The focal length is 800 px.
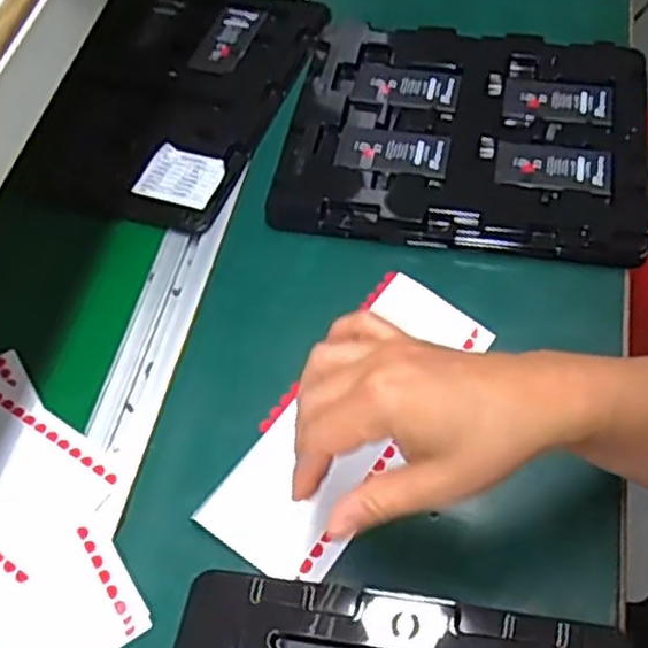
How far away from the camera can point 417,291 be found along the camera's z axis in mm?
544

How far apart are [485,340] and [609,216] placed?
13.2 centimetres

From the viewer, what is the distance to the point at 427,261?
0.581 m

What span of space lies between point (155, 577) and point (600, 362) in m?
0.277

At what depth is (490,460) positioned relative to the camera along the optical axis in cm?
34.0

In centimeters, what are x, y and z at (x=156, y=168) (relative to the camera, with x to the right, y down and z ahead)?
(-12.5, -12.0, 62.7)

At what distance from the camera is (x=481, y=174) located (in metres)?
0.596

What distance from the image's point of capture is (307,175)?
60.1 cm

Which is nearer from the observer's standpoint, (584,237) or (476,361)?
(476,361)

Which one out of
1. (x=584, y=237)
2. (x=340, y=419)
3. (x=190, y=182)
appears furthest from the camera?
(x=190, y=182)

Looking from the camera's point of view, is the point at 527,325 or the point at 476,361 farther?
the point at 527,325

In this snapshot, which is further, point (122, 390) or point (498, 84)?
point (498, 84)

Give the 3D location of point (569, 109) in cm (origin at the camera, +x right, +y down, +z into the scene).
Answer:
(19.7, -17.1, 61.8)

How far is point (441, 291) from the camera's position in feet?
1.921

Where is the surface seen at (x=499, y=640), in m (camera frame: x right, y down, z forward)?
(0.086, 0.153, 0.379)

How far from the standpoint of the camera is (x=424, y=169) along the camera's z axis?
0.596m

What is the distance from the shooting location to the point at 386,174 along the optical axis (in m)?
0.597

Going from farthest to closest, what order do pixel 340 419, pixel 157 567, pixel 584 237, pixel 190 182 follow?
1. pixel 190 182
2. pixel 584 237
3. pixel 157 567
4. pixel 340 419

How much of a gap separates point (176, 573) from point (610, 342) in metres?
0.335

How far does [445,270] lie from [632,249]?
0.134 m

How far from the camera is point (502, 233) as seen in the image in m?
0.556

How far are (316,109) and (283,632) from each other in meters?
0.408

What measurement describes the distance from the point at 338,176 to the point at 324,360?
0.243 meters
